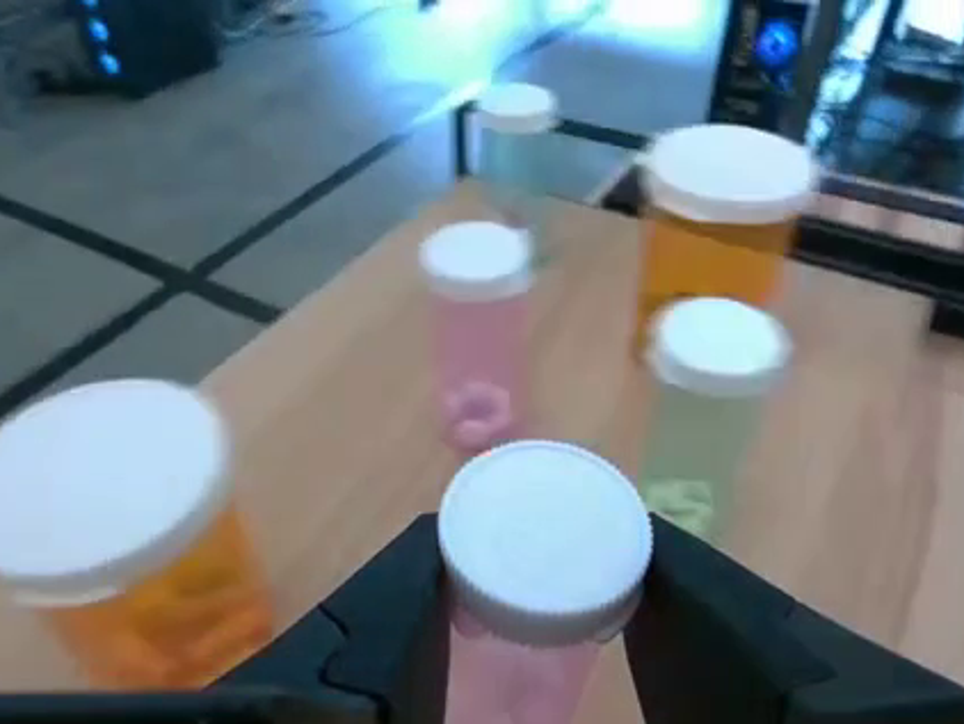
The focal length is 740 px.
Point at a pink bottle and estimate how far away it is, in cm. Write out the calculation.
Position in the image: (542, 515)
Endpoints: (455, 607), (633, 607)
Apparent span = 633 - 455 = 178 px
Physical span: about 2.1 cm
Depth = focal length * physical span / apparent span = 740 * 2.1 / 178 = 8.7 cm
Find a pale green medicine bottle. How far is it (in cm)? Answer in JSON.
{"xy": [720, 343], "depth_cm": 15.2}
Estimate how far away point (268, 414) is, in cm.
22.9
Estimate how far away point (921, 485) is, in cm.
38.9
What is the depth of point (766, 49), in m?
2.098
